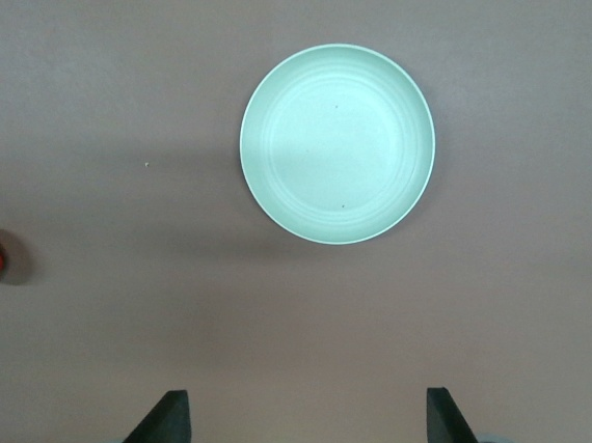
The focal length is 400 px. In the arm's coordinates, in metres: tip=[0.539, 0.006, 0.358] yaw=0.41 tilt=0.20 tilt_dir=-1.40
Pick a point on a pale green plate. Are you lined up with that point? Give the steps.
Pale green plate: pixel (338, 132)
Going straight down, the gripper lands at: (336, 212)
Offset right in the picture: about 0.004 m
Offset up in the picture: about 0.096 m
Picture right, in the arm's axes = (cos(yaw), sin(yaw)) = (cos(0.41), sin(0.41)) = (0.917, 0.399)
Picture up, in the arm's axes = (-sin(yaw), cos(yaw)) = (-0.399, 0.917)
Move = offset right * picture right + offset up * picture up = 0.004 * (0.917, 0.399) + 0.096 * (-0.399, 0.917) = (-0.035, 0.090) m
New position = tip + move = (0.539, 0.006) + (-0.035, 0.090) = (0.504, 0.096) m
Length of the move = sqrt((-0.035)^2 + 0.090^2) = 0.097 m
Lined up (within 0.02 m)? 0.097 >= 0.02, so no
